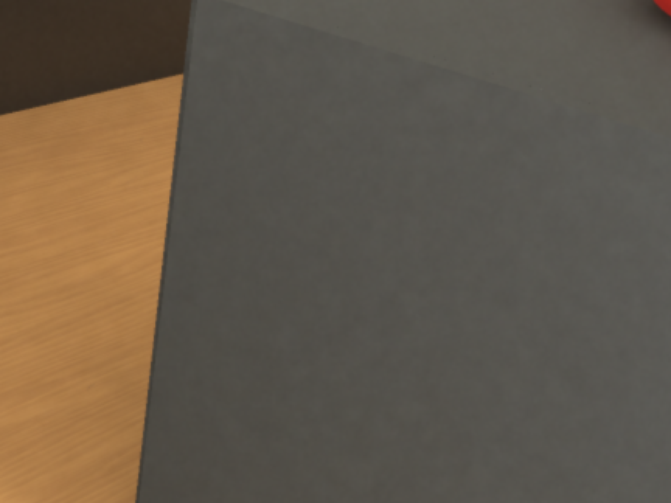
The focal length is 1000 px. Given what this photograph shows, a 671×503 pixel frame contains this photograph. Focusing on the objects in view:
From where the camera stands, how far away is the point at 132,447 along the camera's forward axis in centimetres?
77.8

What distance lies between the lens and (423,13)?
1.439 feet

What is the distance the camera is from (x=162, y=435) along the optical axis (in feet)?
1.961

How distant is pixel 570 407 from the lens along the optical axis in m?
0.503

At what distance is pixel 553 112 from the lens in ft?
1.327

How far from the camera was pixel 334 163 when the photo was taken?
44.7cm

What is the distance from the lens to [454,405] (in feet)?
1.715

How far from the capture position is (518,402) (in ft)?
1.674

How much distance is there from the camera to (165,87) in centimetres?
115.0
